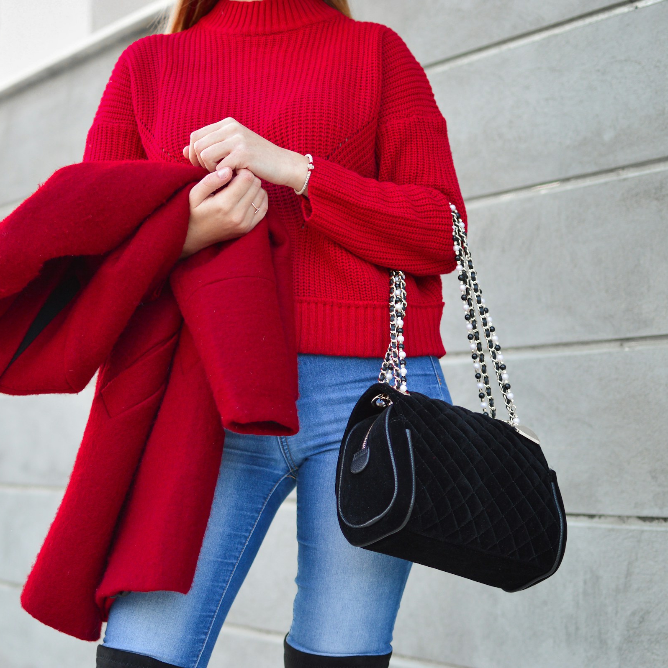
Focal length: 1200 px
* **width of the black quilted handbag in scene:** 1 ft.
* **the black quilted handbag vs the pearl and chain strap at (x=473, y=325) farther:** The pearl and chain strap.
